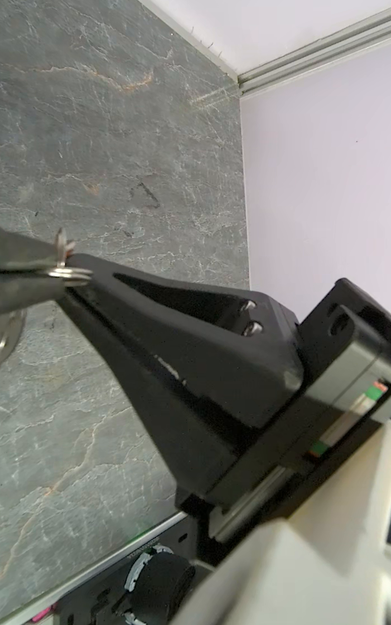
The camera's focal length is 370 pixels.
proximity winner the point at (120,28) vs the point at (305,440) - the point at (305,440)
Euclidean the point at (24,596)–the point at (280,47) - 84 centimeters
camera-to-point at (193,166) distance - 57 centimeters
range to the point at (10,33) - 38 centimeters
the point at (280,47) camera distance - 64 centimeters
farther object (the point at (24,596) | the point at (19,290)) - the point at (24,596)
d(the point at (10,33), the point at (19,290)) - 43 centimeters
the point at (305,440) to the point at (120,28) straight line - 57 centimeters
